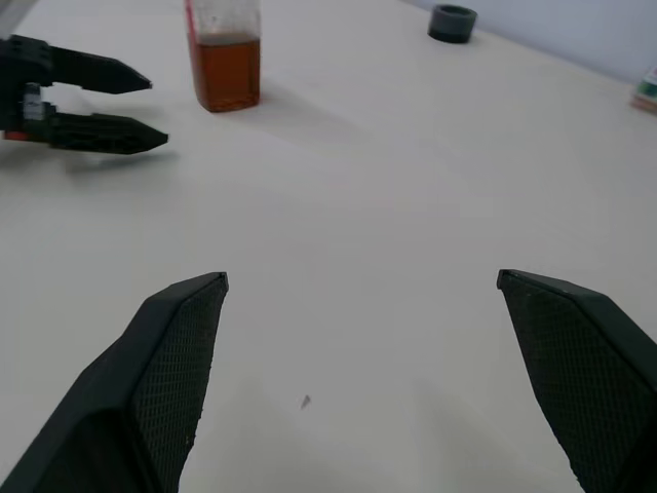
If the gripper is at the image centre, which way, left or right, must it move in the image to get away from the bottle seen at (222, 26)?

right

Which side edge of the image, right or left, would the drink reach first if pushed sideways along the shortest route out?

left

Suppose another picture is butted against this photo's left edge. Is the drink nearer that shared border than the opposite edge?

yes

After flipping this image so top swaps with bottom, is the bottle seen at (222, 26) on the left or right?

left

